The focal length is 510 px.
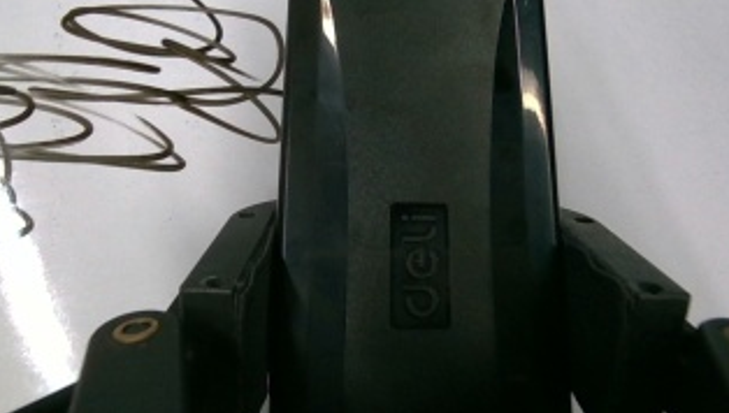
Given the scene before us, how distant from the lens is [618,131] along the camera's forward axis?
0.138 metres

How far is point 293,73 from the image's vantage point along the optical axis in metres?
0.081

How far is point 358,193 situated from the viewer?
3.05 inches

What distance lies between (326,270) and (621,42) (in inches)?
4.65

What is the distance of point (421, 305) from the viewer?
75 mm

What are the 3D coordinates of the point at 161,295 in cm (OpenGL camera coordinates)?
(-4.4, -1.9, -10.8)

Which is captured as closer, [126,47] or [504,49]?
[504,49]

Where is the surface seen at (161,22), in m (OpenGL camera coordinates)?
(-0.048, 0.044, -0.118)

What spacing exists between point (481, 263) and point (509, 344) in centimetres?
1.3

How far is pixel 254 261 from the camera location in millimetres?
72

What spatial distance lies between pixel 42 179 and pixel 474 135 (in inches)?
3.61

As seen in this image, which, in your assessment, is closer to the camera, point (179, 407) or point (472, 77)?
point (179, 407)

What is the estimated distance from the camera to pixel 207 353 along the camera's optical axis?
0.208ft

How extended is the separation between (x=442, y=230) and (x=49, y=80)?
9.5cm

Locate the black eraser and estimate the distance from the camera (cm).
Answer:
(412, 212), 7.7 cm

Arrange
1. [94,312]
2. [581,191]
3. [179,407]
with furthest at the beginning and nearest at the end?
[581,191] > [94,312] > [179,407]

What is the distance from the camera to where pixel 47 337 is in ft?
0.337

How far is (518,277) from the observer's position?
0.076 m
